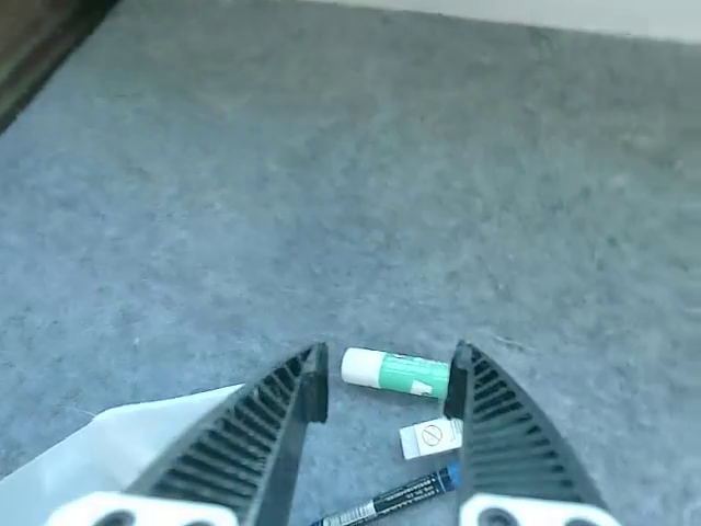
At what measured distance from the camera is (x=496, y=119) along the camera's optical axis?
0.33 meters

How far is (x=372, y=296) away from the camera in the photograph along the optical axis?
0.30 meters

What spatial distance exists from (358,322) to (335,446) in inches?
2.79

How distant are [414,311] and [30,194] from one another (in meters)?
0.37

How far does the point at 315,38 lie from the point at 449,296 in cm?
26.2

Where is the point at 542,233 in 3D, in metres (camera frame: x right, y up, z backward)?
(0.105, 0.017, -0.290)

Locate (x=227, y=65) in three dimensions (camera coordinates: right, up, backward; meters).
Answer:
(-0.120, 0.175, -0.437)

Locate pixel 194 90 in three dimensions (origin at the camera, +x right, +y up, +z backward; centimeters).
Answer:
(-14.8, 15.2, -43.5)

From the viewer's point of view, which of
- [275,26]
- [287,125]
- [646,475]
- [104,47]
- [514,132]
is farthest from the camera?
[104,47]

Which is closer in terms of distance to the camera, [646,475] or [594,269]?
[646,475]

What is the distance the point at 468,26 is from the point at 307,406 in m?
0.35

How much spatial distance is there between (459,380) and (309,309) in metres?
0.20

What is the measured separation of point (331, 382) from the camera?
0.943 ft

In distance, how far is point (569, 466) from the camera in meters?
0.09

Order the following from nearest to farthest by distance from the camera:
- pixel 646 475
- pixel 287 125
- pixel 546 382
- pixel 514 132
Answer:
pixel 646 475 < pixel 546 382 < pixel 514 132 < pixel 287 125

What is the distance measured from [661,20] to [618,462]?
27.5cm

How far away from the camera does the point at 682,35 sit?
31.9 cm

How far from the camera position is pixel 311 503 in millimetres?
262

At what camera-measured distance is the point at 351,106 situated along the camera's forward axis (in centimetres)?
37.5

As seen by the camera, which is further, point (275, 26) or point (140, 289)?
point (275, 26)

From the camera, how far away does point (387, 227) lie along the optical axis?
0.32 metres

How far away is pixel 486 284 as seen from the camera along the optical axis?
28.7 cm

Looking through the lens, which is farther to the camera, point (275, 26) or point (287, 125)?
point (275, 26)
